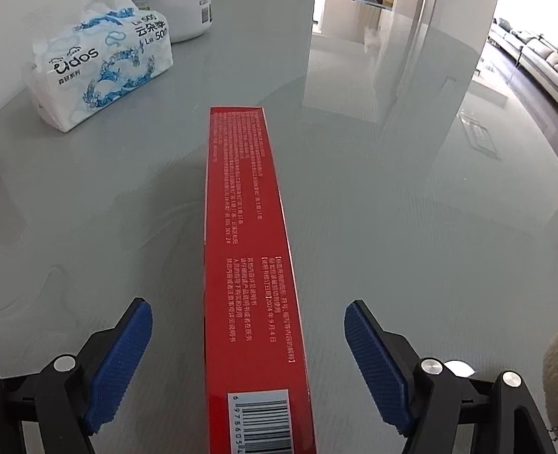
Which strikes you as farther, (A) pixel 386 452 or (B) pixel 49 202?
(B) pixel 49 202

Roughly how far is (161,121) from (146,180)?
76 mm

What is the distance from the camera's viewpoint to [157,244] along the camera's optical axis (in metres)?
0.178

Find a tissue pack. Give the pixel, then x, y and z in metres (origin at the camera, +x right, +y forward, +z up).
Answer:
[99, 63], at (-0.165, 0.222, 0.155)

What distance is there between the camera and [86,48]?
208mm

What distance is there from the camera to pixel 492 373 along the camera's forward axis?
14.4 cm

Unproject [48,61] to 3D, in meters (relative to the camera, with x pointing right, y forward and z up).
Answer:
(-0.202, 0.186, 0.149)

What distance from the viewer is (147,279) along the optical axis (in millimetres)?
164

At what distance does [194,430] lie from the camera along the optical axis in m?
0.119

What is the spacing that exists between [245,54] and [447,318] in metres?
0.370

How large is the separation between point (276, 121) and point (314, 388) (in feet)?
0.710

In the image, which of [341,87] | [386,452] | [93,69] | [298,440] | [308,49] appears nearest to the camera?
[298,440]

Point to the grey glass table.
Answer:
[424, 238]

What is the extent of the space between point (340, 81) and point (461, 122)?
15.9 cm

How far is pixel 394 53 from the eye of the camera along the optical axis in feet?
1.399

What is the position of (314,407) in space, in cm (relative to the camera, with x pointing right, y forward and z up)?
(1.9, 13.2, -8.9)

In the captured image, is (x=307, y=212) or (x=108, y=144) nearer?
(x=307, y=212)

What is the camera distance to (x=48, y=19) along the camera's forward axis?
17.8 cm

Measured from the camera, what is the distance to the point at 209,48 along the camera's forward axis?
1.200 feet

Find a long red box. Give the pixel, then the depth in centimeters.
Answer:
[249,248], 12.2 centimeters
